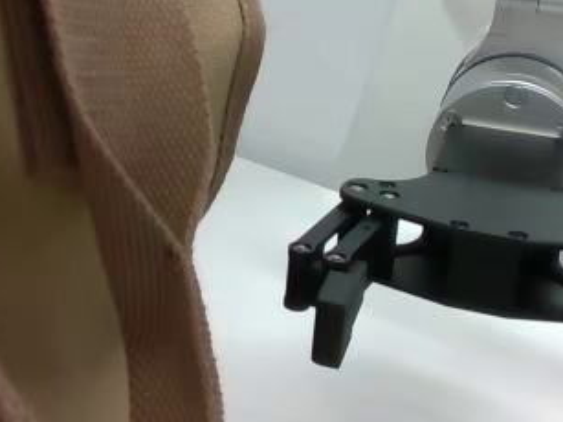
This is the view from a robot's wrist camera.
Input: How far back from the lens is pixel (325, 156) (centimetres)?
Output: I'd say 96.9 centimetres.
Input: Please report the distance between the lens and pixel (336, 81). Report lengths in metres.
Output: Depth: 0.947 metres.
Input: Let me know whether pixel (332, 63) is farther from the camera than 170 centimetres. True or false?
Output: False
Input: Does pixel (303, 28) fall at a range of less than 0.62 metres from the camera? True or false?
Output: False
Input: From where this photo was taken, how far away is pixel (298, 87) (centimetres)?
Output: It's 94.5 centimetres away.
